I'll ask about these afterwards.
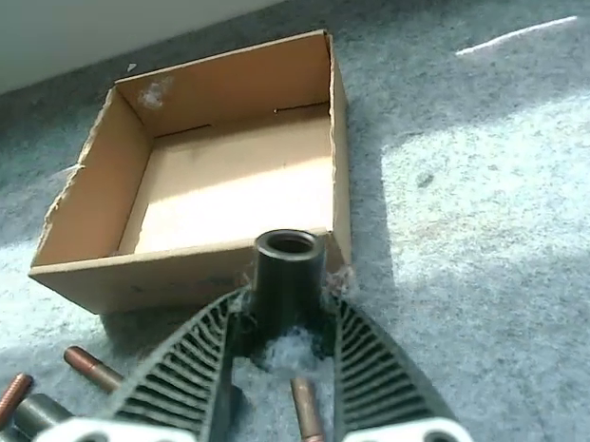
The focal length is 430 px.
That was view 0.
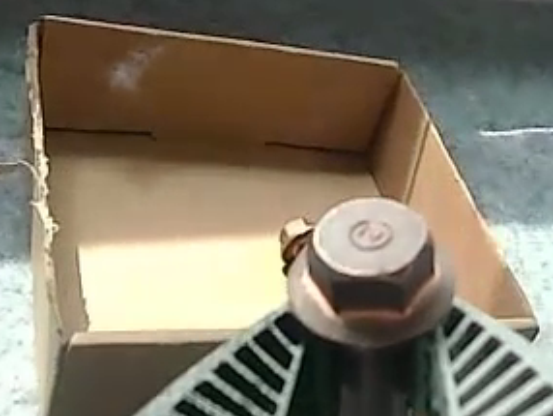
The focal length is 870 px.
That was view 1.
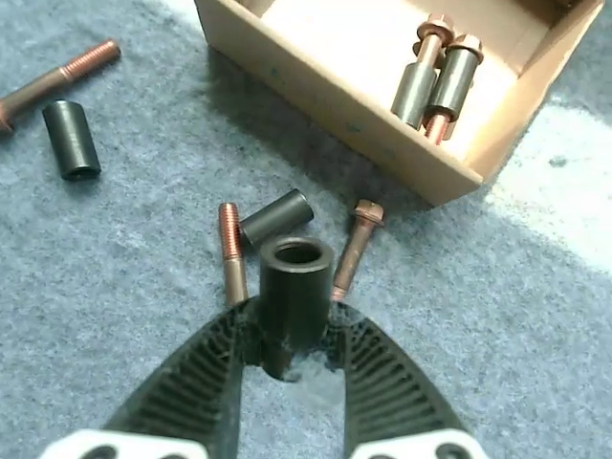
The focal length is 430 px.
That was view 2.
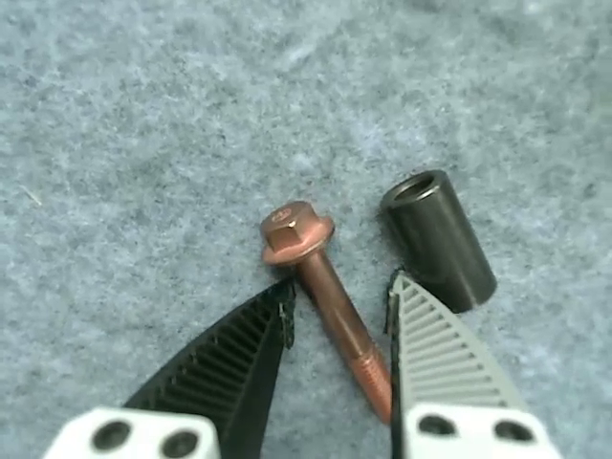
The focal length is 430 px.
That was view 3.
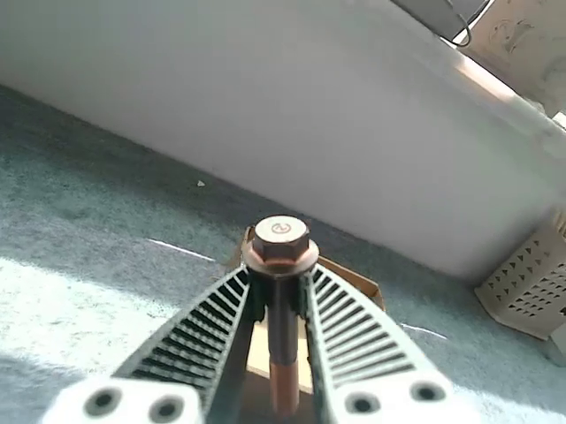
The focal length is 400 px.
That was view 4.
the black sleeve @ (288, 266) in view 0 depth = 101mm
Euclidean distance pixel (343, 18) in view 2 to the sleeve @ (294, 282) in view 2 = 194mm
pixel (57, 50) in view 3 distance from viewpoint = 104mm
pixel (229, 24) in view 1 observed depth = 479mm
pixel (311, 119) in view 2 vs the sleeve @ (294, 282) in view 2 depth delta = 136mm
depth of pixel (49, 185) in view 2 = 215mm
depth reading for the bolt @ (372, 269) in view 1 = 103mm
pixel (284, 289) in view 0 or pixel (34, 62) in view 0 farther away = Pixel (34, 62) in view 0
